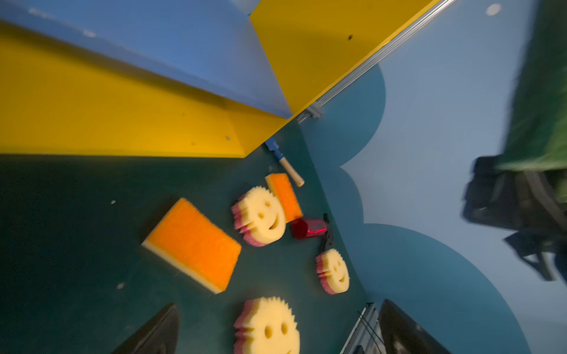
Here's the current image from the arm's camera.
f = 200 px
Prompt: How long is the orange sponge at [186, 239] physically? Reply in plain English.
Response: The object referred to as the orange sponge at [186, 239] is roughly 11.4 centimeters long.

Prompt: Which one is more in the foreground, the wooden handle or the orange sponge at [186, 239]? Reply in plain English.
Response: Looking at the wooden handle and the orange sponge at [186, 239], what sits nearer the lens is the orange sponge.

